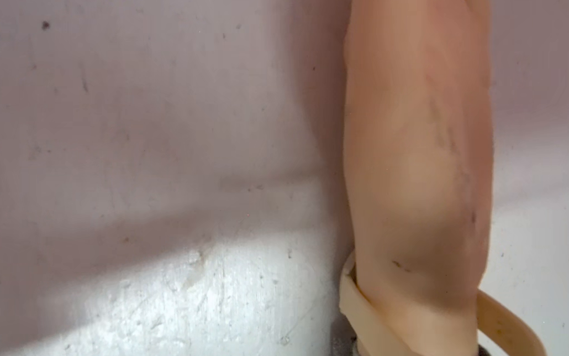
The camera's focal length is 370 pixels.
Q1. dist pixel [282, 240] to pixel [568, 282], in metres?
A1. Straight line: 0.262 metres.

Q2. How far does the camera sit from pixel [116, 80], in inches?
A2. Somewhere near 3.8 inches.

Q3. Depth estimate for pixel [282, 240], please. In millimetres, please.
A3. I'd say 142 millimetres.

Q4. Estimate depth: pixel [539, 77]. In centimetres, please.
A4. 22.2 centimetres.

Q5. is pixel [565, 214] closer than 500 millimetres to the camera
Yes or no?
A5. yes

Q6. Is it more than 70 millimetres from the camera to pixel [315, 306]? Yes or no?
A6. yes

